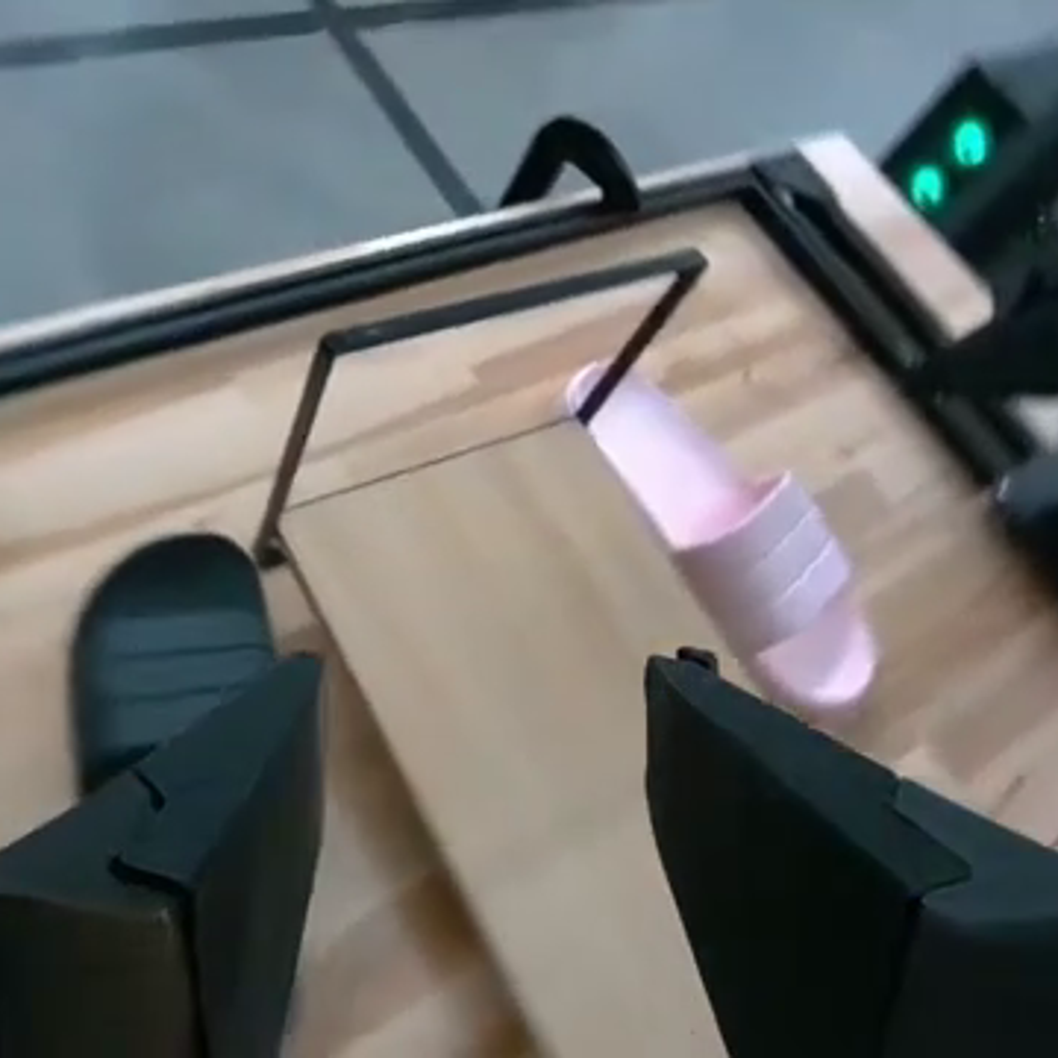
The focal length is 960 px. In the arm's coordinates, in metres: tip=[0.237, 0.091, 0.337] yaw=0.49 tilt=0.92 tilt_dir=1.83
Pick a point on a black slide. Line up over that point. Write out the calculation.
Black slide: at (168, 648)
Going straight down, the gripper lands at: (194, 990)
Offset right in the image ≈ -0.032 m
Offset up in the image ≈ 0.134 m
Image right, in the arm's axes = (cos(yaw), sin(yaw)) = (cos(0.49), sin(0.49)) = (0.882, 0.471)
Image up, in the arm's axes = (-sin(yaw), cos(yaw)) = (-0.471, 0.882)
Move = offset right × image right + offset up × image up = -0.032 × (0.882, 0.471) + 0.134 × (-0.471, 0.882) = (-0.091, 0.103) m
Target = tip + move = (0.237, 0.091) + (-0.091, 0.103) = (0.146, 0.194) m
Distance to move = √((-0.091)² + 0.103²) = 0.137 m
Lined up to begin with (within 0.02 m)? 0.137 ≥ 0.02, so no
